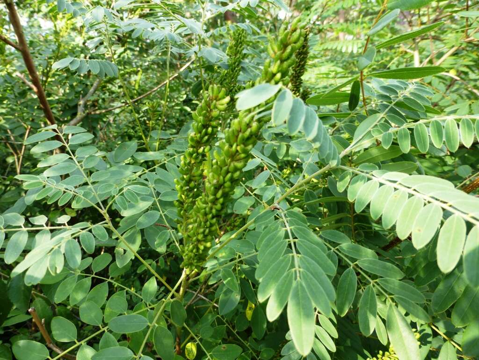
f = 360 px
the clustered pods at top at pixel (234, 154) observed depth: 22cm
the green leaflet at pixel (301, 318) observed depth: 18cm
